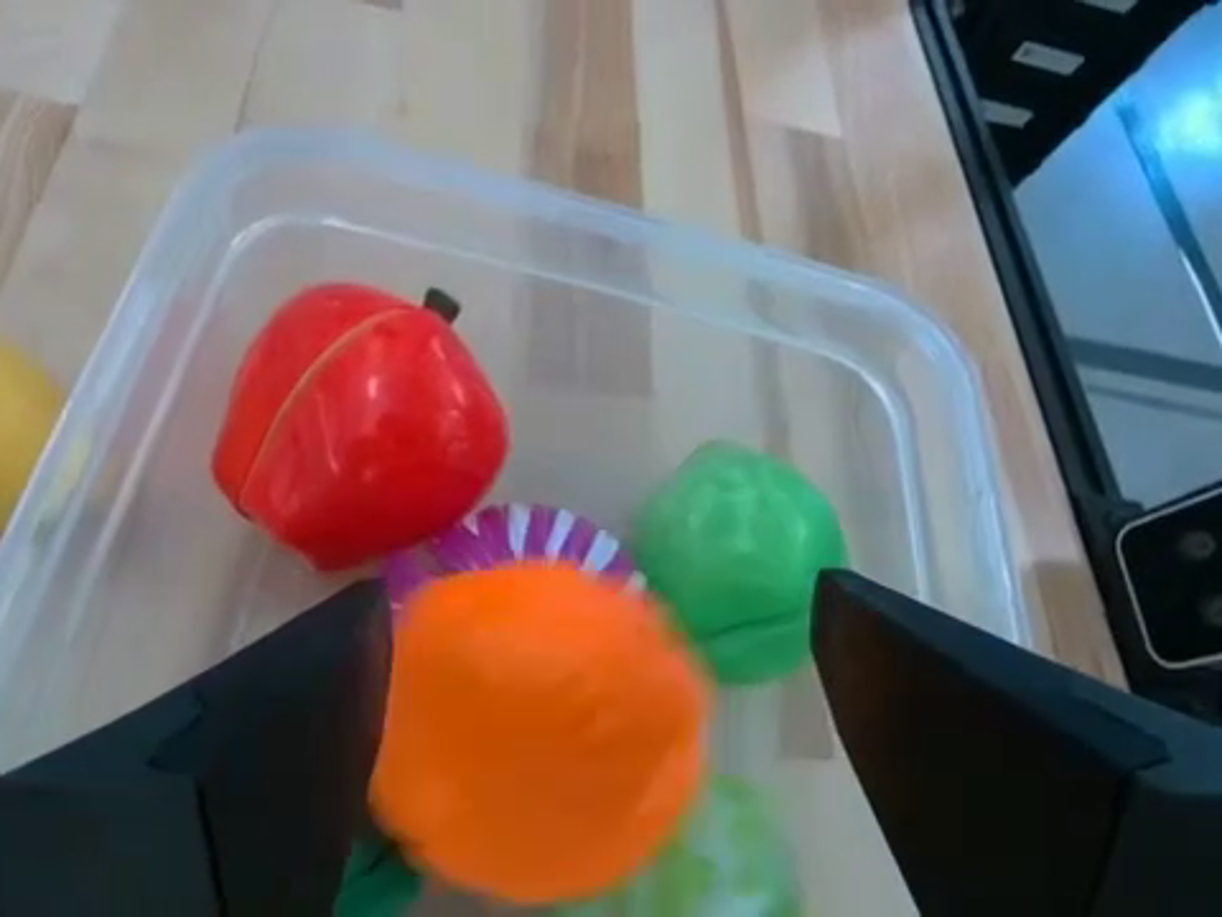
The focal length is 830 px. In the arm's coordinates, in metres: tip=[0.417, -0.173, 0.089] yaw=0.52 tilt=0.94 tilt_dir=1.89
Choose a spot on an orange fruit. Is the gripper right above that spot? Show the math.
Orange fruit: at (535, 729)
Spot straight below the gripper: (565, 648)
Error right in the image ≈ -0.003 m
Error up in the image ≈ -0.011 m
Image right, in the arm's axes = (cos(yaw), sin(yaw)) = (cos(0.52), sin(0.52)) = (0.868, 0.497)
Image up, in the arm's axes = (-sin(yaw), cos(yaw)) = (-0.497, 0.868)
Move = error right × image right + error up × image up = -0.003 × (0.868, 0.497) + (-0.011) × (-0.497, 0.868) = (0.003, -0.011) m
New position = tip + move = (0.417, -0.173) + (0.003, -0.011) = (0.420, -0.184) m
Length of the move = √(0.003² + (-0.011)²) = 0.011 m
Lined up (within 0.02 m)? 0.011 < 0.02, so yes
